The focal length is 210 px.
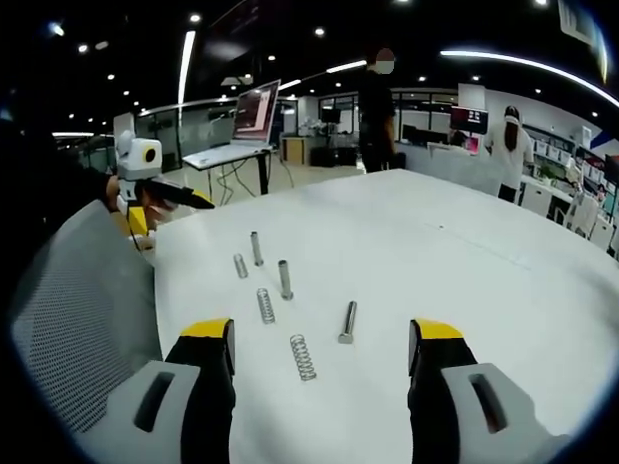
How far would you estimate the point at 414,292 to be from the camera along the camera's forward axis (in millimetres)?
273

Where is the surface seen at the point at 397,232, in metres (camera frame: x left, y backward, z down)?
(-0.196, -0.444, 0.001)

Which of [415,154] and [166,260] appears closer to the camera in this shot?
[166,260]

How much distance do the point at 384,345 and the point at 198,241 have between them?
0.417m

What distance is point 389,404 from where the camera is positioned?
0.137 m

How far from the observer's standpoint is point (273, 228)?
47.5cm

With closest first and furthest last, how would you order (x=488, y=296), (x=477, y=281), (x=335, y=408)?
(x=335, y=408), (x=488, y=296), (x=477, y=281)

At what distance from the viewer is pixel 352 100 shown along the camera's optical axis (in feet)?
14.897

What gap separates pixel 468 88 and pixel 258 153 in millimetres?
4686

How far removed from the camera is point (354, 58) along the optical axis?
10.969 feet

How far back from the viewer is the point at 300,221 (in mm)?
506

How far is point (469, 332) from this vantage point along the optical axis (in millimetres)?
190

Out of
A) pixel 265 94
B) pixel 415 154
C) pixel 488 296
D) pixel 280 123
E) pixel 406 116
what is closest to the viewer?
pixel 488 296

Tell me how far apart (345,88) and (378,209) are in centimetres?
533.1

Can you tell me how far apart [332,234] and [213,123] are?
5791mm

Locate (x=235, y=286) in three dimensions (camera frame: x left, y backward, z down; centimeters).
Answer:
(11.2, -30.1, 8.3)

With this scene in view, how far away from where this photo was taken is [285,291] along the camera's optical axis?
27.1cm

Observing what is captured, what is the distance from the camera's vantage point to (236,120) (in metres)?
0.827

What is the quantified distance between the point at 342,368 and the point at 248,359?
100mm

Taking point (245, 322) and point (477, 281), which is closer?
point (245, 322)

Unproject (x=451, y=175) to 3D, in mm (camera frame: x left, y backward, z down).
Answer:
(-983, -1195, -393)

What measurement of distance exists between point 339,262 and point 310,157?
476.8 centimetres

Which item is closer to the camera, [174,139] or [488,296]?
[488,296]
